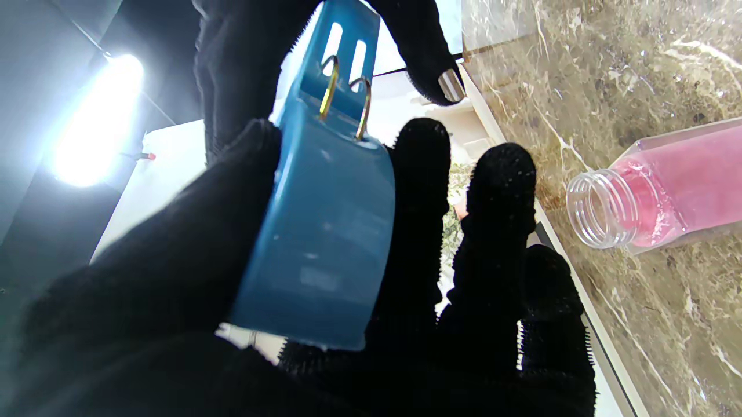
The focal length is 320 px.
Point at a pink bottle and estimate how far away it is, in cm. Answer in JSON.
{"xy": [665, 194], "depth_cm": 16.6}
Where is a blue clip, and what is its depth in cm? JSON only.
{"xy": [313, 277], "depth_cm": 7.2}
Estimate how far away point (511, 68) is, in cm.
57.5
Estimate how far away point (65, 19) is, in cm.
233.8
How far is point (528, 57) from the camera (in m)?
0.500
